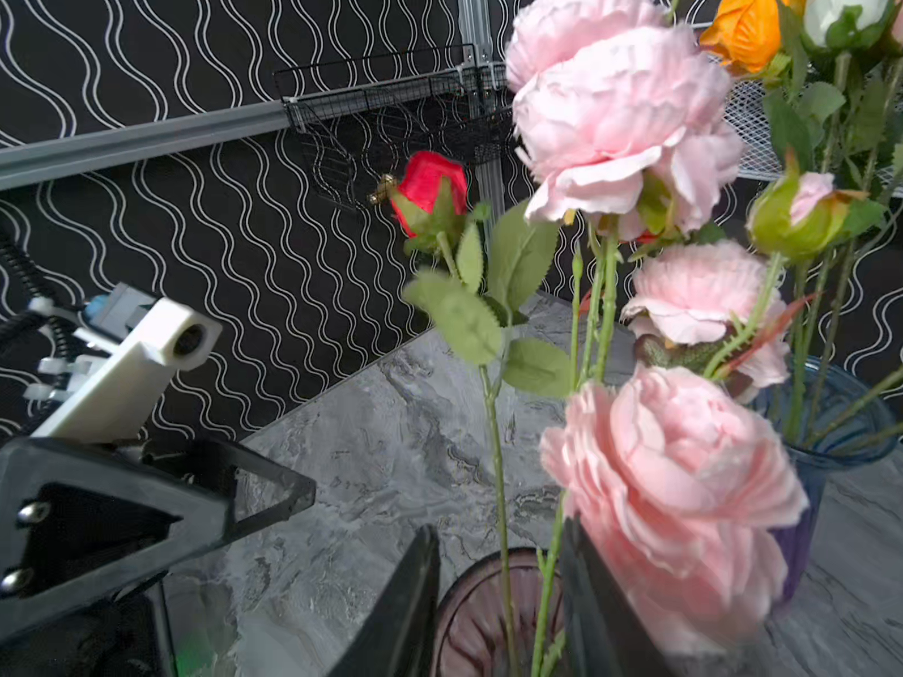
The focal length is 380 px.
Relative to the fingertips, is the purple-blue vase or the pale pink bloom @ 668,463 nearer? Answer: pale pink bloom
